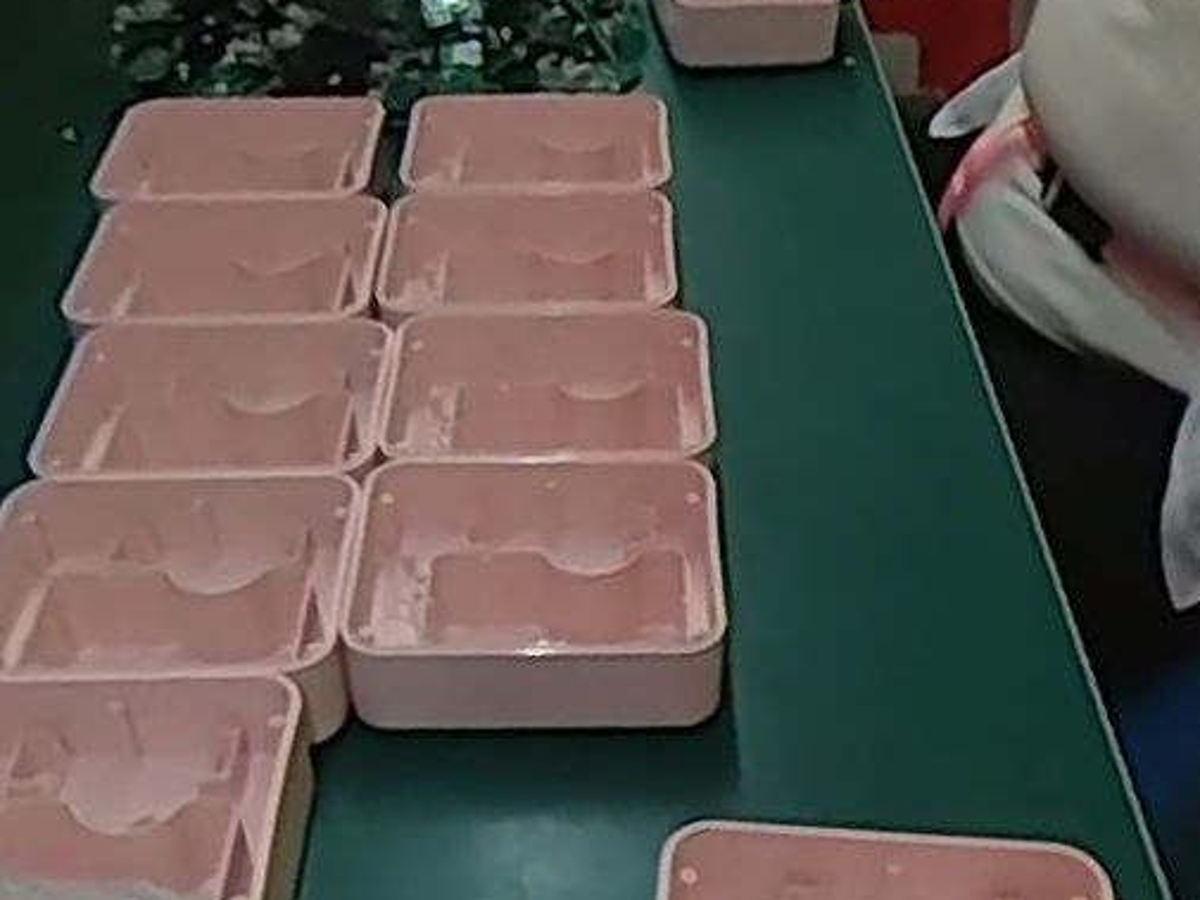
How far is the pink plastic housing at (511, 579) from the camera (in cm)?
58.1
